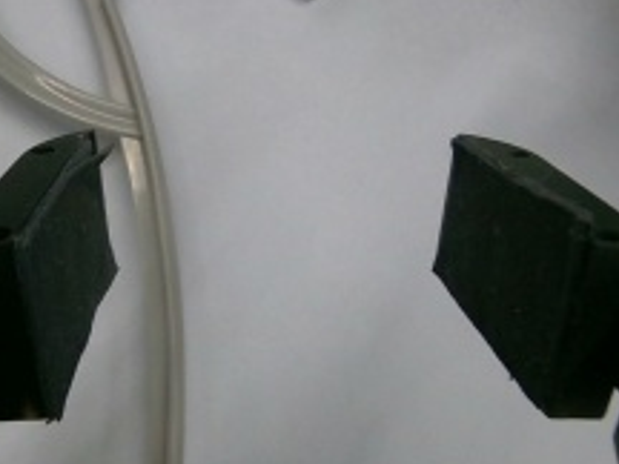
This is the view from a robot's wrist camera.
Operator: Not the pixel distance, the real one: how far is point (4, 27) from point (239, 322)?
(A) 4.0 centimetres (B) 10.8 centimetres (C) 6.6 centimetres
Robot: (B)
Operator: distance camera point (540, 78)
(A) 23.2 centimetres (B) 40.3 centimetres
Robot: (A)
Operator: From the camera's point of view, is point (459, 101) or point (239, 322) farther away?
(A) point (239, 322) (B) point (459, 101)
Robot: (B)
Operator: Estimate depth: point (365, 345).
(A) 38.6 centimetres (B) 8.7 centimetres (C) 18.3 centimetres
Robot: (C)
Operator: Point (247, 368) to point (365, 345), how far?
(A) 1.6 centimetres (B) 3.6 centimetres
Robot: (B)
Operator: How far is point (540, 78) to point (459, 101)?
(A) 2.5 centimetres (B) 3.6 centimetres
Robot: (B)
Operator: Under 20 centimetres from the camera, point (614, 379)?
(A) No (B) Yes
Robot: (B)
